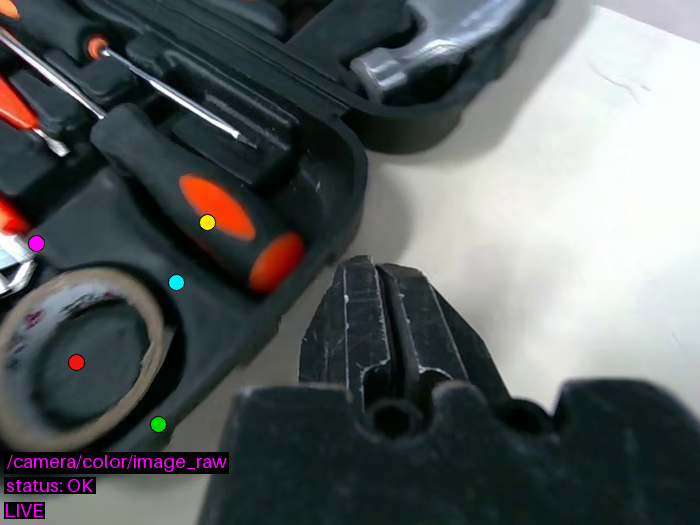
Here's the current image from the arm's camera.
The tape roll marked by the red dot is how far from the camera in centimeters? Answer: 12.4
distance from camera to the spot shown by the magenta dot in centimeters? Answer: 14.1
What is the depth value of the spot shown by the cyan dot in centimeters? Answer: 13.0
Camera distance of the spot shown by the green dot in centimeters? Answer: 10.8
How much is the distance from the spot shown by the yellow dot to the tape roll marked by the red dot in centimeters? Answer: 5.5
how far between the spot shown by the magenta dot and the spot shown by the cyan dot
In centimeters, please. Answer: 5.4
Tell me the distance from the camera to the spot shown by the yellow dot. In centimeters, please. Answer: 13.6
